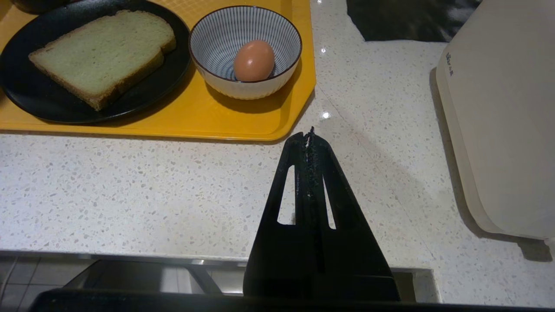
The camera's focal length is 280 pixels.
Seen from the camera, the surface at (226, 47) lies at a depth of thirty-two centimetres.
Seen from the camera, the surface at (449, 99) lies at a depth of thirty centimetres.
Seen from the camera, the surface at (408, 79) lies at a depth of thirty-six centimetres.
Seen from the camera, the surface at (14, 196) lies at a depth of twenty-five centimetres.
Seen from the camera, the surface at (93, 213) lies at a depth of twenty-five centimetres.
Seen from the camera, the surface at (417, 160) lies at a depth of thirty centimetres.
